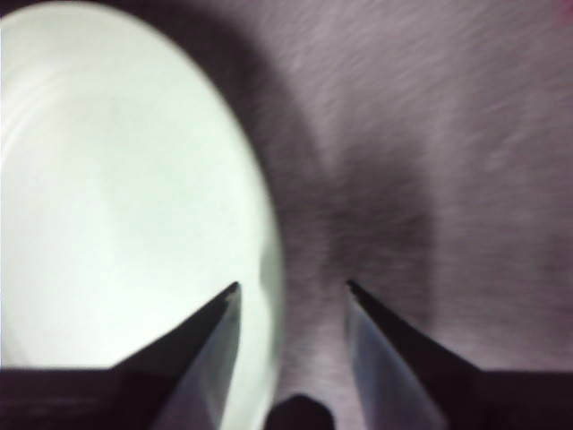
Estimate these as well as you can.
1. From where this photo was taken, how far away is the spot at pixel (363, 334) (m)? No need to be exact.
approximately 0.11 meters
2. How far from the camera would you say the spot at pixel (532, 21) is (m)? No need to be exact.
approximately 0.12 meters
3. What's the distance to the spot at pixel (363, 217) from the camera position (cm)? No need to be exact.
approximately 14 centimeters
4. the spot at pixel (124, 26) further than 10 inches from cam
no
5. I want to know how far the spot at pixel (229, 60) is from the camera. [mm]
approximately 159 millimeters
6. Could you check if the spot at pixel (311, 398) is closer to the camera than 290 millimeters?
yes
